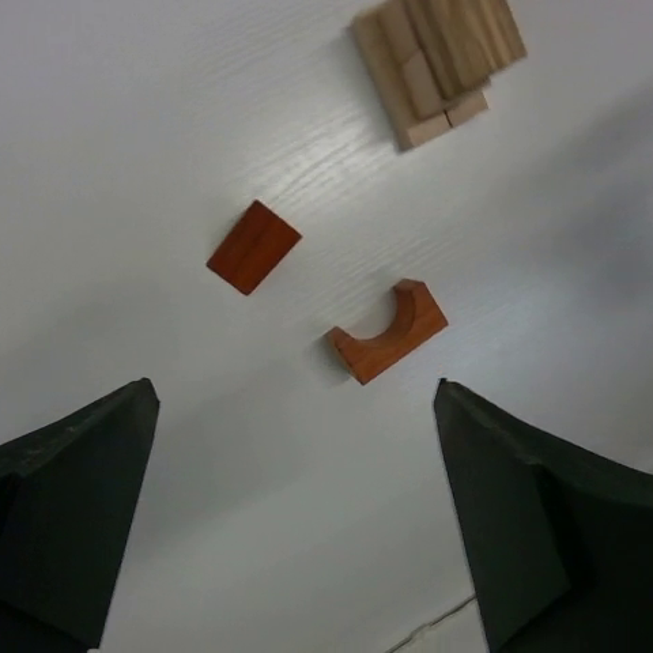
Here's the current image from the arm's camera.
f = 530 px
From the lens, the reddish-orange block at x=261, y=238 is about 10.6 inches away.
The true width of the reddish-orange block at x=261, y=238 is 1.1 inches.
